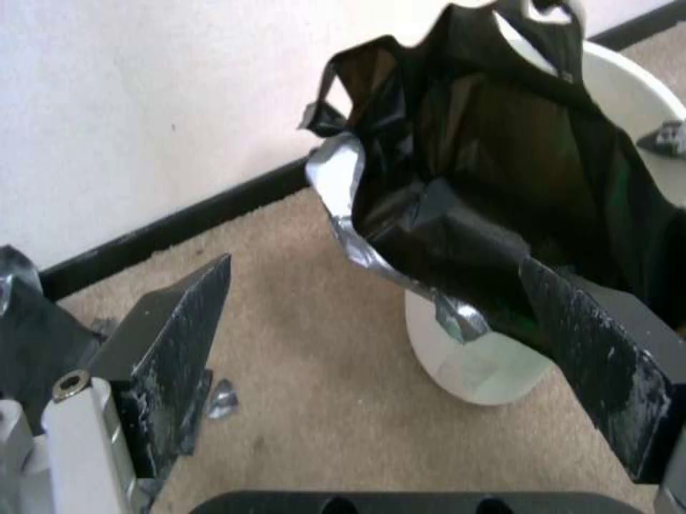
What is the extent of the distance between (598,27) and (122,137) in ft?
3.006

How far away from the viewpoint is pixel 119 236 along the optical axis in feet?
1.889

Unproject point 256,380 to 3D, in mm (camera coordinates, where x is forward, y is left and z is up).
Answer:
(512, 130, -133)

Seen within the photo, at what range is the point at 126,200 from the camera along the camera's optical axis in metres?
0.542

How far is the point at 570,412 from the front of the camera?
46.7 cm

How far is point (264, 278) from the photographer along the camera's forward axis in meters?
0.586

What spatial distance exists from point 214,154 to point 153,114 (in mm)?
99

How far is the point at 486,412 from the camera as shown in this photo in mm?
475

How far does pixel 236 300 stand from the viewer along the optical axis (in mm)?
571

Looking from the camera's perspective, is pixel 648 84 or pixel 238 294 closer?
pixel 648 84

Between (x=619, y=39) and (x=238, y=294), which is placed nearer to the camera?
(x=238, y=294)

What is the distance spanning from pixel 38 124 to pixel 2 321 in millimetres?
243

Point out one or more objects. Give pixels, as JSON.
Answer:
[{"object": "trash bag", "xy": [486, 163]}, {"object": "trash bin", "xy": [479, 364]}]

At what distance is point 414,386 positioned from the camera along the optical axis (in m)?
0.497

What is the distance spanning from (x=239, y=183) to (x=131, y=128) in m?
0.176

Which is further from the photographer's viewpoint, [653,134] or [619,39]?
[619,39]

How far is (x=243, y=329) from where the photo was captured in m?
0.548

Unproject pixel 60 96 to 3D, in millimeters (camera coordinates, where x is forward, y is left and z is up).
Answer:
(421, 349, 151)
